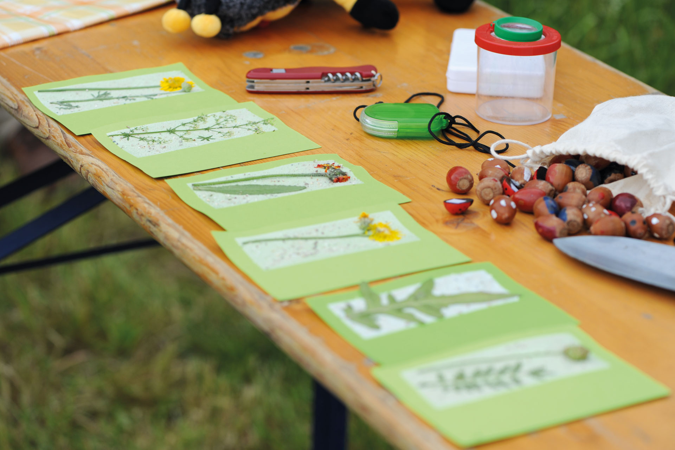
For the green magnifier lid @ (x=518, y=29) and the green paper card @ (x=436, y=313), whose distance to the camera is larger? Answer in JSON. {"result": "green magnifier lid"}
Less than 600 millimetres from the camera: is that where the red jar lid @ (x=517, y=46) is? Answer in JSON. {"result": false}
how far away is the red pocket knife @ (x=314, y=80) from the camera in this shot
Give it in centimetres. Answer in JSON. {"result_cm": 83.9}
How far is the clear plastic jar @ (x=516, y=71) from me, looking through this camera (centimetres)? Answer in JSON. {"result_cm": 79.7}
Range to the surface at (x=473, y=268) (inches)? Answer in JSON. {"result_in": 24.6}
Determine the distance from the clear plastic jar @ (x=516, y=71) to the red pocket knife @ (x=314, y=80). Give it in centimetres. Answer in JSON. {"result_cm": 16.3}
